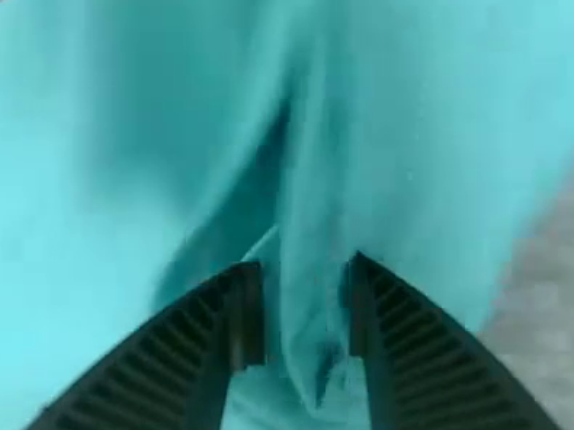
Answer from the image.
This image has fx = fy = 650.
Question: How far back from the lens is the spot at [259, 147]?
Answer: 13.2 cm.

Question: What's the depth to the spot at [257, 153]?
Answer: 13.2 cm.

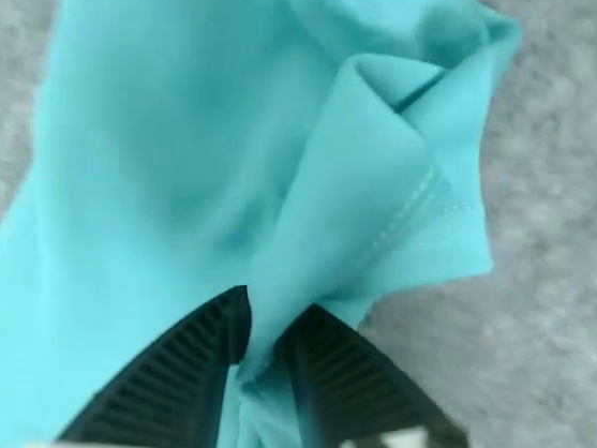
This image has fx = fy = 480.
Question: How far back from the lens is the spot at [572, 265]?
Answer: 14.9 cm.

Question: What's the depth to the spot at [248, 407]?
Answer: 13.4 cm.

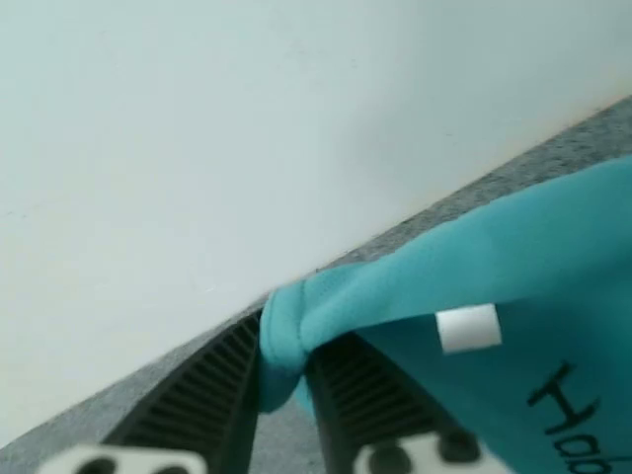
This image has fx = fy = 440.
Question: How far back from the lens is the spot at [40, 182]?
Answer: 32.5 cm.

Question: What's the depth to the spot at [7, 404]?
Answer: 46.3 cm.

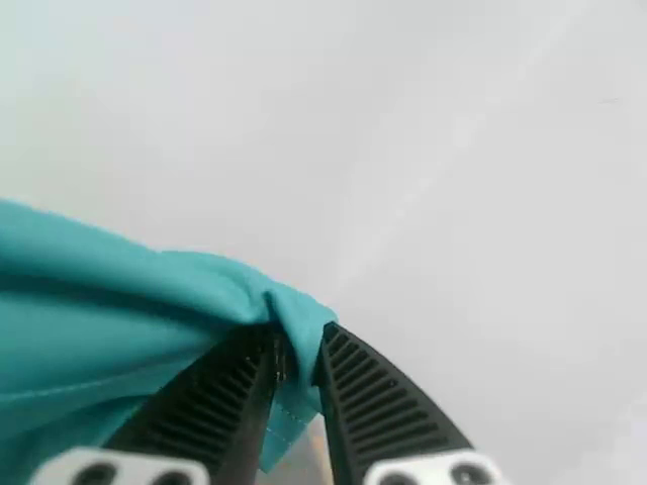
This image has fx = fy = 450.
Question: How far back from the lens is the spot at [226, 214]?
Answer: 55.7 cm.

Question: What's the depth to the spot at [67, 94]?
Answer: 45.6 cm.

